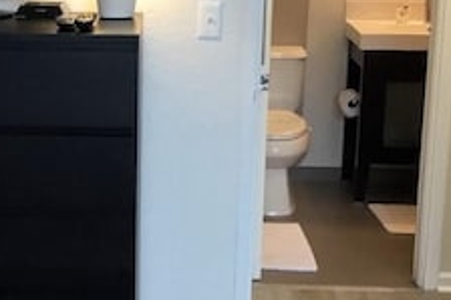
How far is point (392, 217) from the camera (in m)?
4.836
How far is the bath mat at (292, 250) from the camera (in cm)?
439.1
